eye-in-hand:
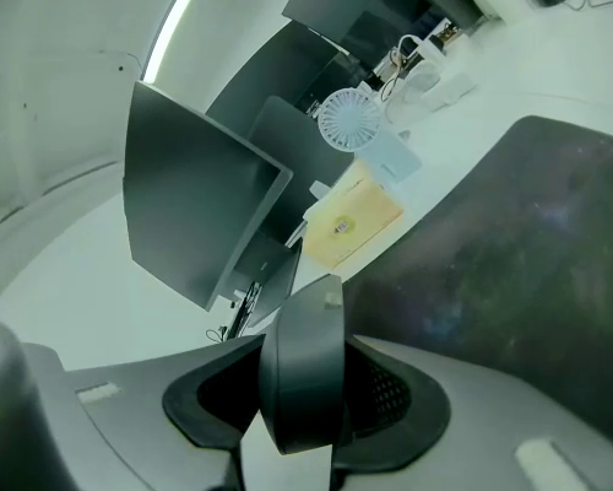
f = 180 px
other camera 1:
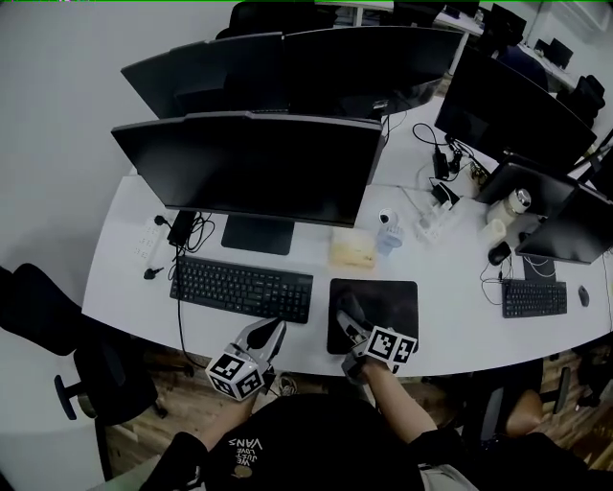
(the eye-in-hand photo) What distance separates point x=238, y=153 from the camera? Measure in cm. About 23.5 cm
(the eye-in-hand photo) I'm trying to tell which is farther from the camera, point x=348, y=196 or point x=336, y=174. Point x=336, y=174
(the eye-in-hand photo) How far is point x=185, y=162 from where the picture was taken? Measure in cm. About 25.1 cm
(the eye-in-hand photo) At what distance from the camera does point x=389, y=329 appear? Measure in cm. About 12.0 cm
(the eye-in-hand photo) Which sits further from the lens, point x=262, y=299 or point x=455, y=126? Point x=262, y=299
